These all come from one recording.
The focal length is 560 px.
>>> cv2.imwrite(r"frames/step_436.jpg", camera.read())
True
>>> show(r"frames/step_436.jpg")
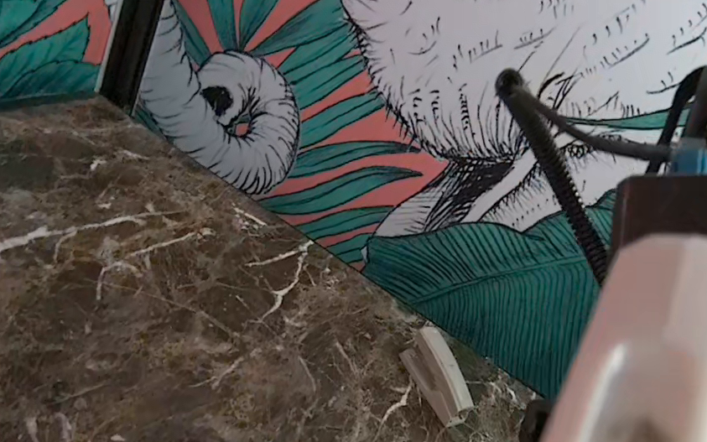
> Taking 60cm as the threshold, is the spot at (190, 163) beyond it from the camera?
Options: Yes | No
Yes
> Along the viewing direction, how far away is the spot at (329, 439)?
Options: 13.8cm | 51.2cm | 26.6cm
51.2cm
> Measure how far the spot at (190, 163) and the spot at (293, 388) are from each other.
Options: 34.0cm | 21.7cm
34.0cm
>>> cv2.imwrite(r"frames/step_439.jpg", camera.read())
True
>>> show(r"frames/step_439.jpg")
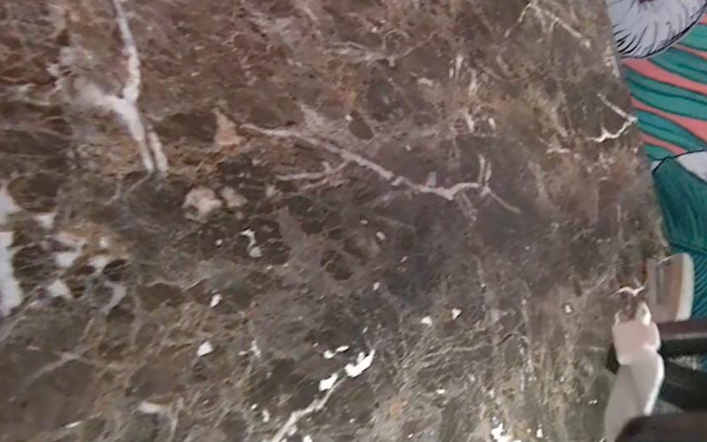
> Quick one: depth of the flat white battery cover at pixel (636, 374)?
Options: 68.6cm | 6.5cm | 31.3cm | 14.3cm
14.3cm
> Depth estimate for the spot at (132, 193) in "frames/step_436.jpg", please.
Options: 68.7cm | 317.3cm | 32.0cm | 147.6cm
68.7cm
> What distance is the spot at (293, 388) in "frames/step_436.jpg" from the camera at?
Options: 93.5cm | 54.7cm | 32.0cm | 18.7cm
54.7cm
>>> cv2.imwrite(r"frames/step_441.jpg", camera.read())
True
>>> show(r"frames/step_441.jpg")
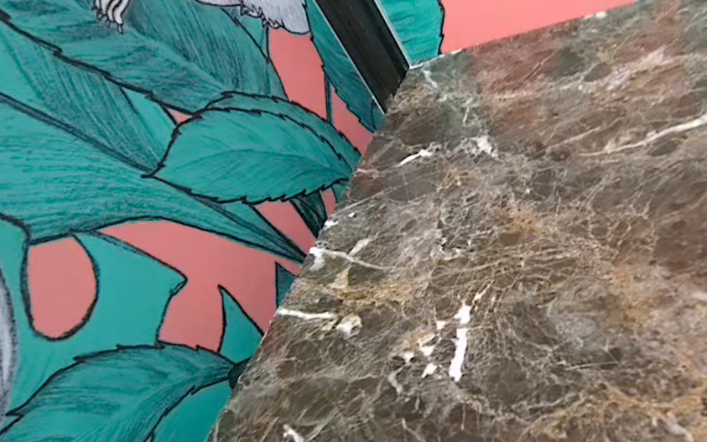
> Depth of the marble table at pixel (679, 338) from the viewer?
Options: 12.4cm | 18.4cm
18.4cm
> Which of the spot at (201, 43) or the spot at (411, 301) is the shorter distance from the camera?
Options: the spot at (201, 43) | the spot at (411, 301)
the spot at (411, 301)
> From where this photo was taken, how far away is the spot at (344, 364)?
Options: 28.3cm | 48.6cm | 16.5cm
28.3cm
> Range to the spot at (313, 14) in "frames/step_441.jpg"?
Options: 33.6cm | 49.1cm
49.1cm
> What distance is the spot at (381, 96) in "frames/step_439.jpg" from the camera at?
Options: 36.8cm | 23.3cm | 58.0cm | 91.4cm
36.8cm
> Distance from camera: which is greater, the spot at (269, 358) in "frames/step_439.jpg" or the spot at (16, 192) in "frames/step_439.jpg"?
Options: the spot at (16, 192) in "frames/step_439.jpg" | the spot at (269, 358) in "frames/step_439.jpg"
the spot at (269, 358) in "frames/step_439.jpg"
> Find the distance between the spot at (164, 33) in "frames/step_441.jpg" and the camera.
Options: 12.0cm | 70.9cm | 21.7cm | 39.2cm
39.2cm
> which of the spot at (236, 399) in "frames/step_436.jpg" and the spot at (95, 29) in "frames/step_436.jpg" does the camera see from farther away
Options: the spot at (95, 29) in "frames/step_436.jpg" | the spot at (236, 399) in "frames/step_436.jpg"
the spot at (95, 29) in "frames/step_436.jpg"
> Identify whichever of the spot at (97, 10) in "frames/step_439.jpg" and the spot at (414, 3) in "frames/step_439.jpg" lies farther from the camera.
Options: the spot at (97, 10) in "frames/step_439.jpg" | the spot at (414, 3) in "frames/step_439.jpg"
the spot at (414, 3) in "frames/step_439.jpg"
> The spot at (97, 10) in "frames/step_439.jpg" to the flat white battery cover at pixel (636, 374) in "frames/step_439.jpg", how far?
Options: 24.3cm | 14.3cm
24.3cm
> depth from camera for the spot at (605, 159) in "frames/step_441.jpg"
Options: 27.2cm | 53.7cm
27.2cm
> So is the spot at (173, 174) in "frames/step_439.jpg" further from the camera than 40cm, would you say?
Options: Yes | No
No
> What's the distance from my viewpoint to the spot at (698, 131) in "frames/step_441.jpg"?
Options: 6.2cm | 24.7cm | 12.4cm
24.7cm
